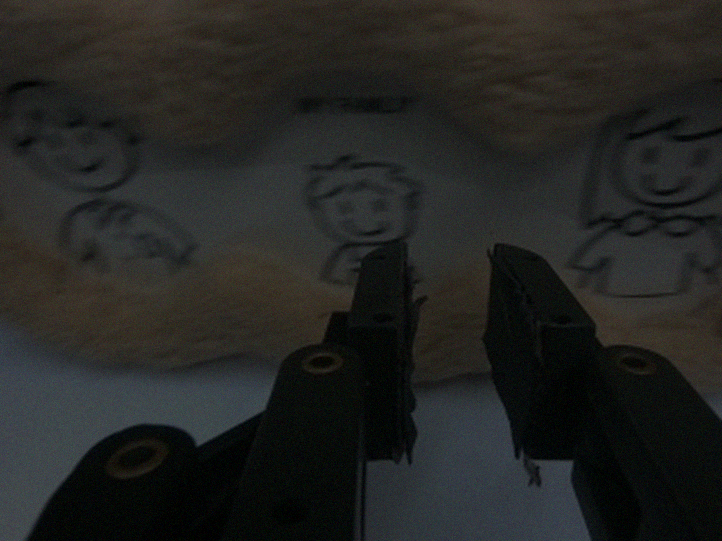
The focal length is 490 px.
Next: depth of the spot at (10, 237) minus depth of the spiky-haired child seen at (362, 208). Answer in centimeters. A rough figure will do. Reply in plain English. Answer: Estimated 3 centimetres.
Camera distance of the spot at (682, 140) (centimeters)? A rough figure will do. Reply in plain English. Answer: 12 centimetres from the camera.
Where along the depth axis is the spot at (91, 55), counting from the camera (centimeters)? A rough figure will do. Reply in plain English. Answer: The spot at (91, 55) sits about 12 centimetres away.
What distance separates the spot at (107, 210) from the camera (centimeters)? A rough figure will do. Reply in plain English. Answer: Its depth is about 17 centimetres.
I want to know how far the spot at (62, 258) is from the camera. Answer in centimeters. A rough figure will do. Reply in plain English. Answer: 18 centimetres, roughly.
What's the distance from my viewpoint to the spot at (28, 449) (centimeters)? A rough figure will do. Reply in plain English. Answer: Its depth is about 18 centimetres.
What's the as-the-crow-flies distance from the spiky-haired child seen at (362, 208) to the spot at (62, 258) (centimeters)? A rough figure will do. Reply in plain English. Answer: Somewhere around 11 centimetres.
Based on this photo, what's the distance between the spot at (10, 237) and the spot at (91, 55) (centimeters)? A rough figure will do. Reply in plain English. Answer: Somewhere around 9 centimetres.
